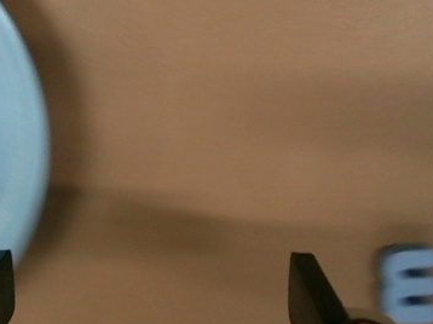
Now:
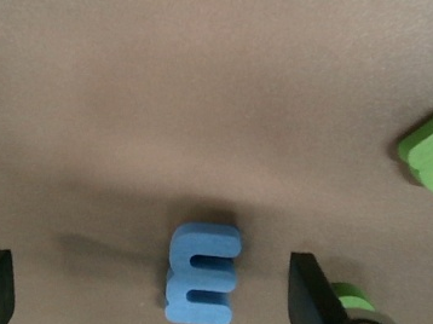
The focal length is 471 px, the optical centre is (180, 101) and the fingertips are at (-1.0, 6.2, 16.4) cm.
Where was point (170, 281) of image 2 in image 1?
[385, 290]
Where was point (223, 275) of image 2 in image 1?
[429, 281]
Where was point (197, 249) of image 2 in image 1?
[406, 264]
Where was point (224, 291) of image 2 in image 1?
[432, 294]
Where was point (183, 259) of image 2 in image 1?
[394, 273]
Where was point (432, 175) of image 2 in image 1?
out of view
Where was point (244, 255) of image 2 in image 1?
out of view
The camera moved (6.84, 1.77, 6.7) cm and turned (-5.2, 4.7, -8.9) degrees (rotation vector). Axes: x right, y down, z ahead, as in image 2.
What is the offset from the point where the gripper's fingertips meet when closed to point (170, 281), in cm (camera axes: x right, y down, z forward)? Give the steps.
In image 1: (385, 290)
Lens distortion: small
Corrected for the turn = (385, 290) rotated by (5.2, -4.7, 8.9) degrees = (309, 262)
Shift in x = 309 − 170 = 139 px
Pixels from centre = 309 − 180 = 129 px
Depth = (focal length × move right − pixels from centre × move ahead) / shift = (471 × 6.84 − 129 × 6.7) / 139 = (3221.64 − 864.3) / 139 = 2357.34 / 139 = 17.0 cm
Right of the camera = (x − centre x) × depth / focal length = (170 − 180) × 17.0 / 471 = -0.4 cm
Down from the camera = (y − centre y) × depth / focal length = (281 − 101) × 17.0 / 471 = 6.5 cm
From the fingertips = (right, down, depth) − fingertips = (-0.4, 6.5, 17.0) − (-1.0, 6.2, 16.4) = (0.6, 0.3, 0.6) cm
Would the fingertips close on that exact spot? maybe
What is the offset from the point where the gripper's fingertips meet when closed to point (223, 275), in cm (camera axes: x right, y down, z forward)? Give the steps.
In image 1: (429, 281)
Lens distortion: small
Corrected for the turn = (429, 281) rotated by (5.2, -4.7, 8.9) degrees = (350, 259)
Shift in x = 350 − 223 = 127 px
Pixels from centre = 350 − 180 = 170 px
Depth = (focal length × move right − pixels from centre × move ahead) / shift = (471 × 6.84 − 170 × 6.7) / 127 = (3221.64 − 1139) / 127 = 2082.64 / 127 = 16.4 cm
Right of the camera = (x − centre x) × depth / focal length = (223 − 180) × 16.4 / 471 = 1.5 cm
Down from the camera = (y − centre y) × depth / focal length = (275 − 101) × 16.4 / 471 = 6.1 cm
From the fingertips = (right, down, depth) − fingertips = (1.5, 6.1, 16.4) − (-1.0, 6.2, 16.4) = (2.5, -0.1, 0.0) cm
Would the fingertips close on that exact spot? maybe
